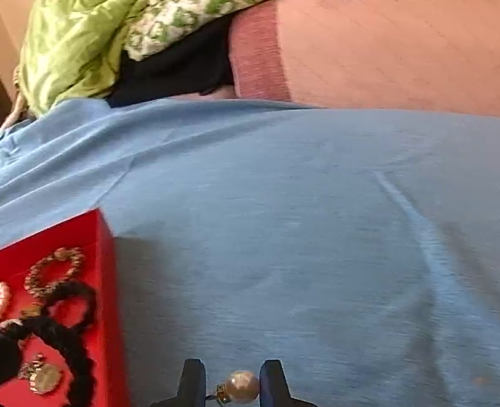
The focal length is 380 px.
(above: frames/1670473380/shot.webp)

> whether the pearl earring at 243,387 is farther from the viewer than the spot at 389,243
Nope.
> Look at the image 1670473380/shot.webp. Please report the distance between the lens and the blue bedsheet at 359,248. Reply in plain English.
From the lens, the blue bedsheet at 359,248 is about 271 mm away.
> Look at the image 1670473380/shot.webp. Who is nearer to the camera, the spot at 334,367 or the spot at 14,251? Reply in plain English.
Between the spot at 334,367 and the spot at 14,251, the lens is nearest to the spot at 334,367.
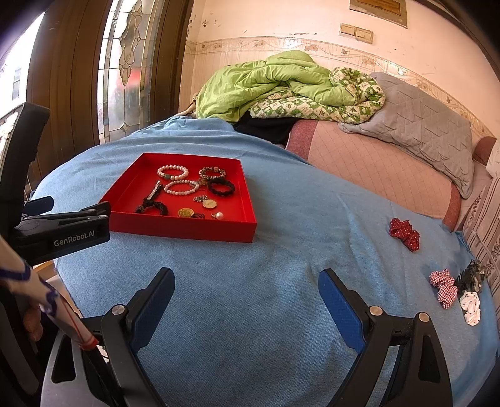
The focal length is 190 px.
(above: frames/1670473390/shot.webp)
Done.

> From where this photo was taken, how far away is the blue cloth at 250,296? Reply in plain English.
The depth of the blue cloth at 250,296 is 193 mm.
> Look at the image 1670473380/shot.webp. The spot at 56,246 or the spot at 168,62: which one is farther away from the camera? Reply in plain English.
Between the spot at 56,246 and the spot at 168,62, the more distant from the lens is the spot at 168,62.
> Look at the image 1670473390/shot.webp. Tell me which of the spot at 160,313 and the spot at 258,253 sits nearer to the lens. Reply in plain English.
Of the two, the spot at 160,313 and the spot at 258,253, the one nearest the camera is the spot at 160,313.
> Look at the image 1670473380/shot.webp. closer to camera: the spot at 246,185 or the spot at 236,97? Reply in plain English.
Of the spot at 246,185 and the spot at 236,97, the camera is closer to the spot at 246,185.
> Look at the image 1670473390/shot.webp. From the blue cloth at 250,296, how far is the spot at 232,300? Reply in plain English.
The direct distance between the blue cloth at 250,296 and the spot at 232,300 works out to 20 mm.
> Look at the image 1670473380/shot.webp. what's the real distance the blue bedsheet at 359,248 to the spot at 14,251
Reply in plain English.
The actual distance between the blue bedsheet at 359,248 and the spot at 14,251 is close to 315 mm.
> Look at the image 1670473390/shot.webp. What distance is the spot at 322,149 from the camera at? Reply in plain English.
In camera coordinates, the spot at 322,149 has a depth of 627 mm.
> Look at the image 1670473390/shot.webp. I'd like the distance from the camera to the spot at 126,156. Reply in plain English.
The spot at 126,156 appears at a camera distance of 436 mm.
